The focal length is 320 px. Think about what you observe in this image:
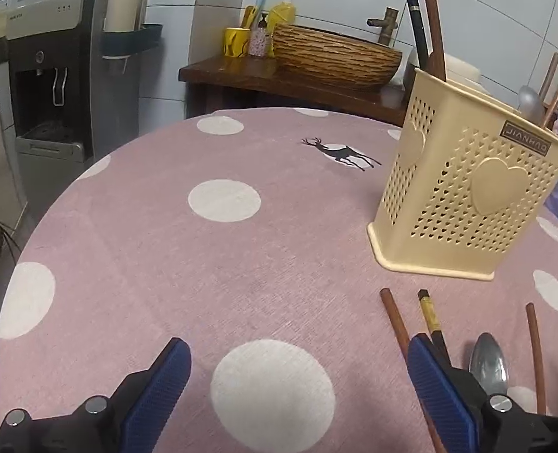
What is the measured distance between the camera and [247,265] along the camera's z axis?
23.5cm

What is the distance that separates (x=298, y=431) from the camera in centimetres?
14.2

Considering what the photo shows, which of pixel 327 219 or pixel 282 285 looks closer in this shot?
pixel 282 285

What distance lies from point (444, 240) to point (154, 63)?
3.049 feet

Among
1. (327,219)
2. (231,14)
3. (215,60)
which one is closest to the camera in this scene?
(327,219)

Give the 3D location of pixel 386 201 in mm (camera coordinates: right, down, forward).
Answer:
(91, -22, 263)

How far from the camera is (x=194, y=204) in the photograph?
287 mm

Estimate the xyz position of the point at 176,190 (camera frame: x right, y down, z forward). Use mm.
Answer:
(-100, -37, 301)

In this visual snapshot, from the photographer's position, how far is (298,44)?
737 millimetres

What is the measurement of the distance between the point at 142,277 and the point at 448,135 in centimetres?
22.7

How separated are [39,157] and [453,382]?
1029 mm

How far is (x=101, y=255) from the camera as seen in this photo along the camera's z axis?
219mm

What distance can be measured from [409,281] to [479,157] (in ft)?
0.38

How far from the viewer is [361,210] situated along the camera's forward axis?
32.0 centimetres

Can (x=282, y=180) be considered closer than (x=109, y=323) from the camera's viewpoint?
No

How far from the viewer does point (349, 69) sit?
0.74 metres

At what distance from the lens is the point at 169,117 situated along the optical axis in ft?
3.04

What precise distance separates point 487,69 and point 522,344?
122.0 cm

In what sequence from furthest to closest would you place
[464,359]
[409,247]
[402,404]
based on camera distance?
[409,247], [464,359], [402,404]

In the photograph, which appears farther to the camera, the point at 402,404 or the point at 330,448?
the point at 402,404

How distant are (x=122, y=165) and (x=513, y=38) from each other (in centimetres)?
138.6

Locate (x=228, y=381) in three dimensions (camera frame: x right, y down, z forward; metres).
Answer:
(-0.029, 0.085, 0.160)

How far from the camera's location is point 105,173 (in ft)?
1.02
